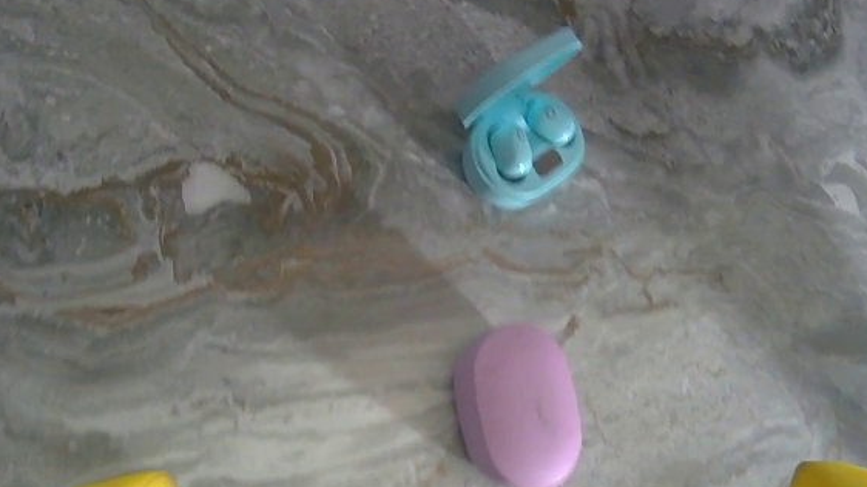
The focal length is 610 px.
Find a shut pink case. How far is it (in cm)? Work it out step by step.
Location: (519, 407)
Opposite edges: (457, 421), (577, 398)
Apparent size = sqrt((577 - 457)^2 + (421 - 398)^2) = 122 px
Actual size ≈ 4.4 cm
Distance = focal length * actual size / apparent size = 610 * 4.4 / 122 = 22.0 cm
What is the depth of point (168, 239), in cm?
19.7
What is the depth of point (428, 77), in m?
0.258
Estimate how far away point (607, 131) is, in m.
0.297
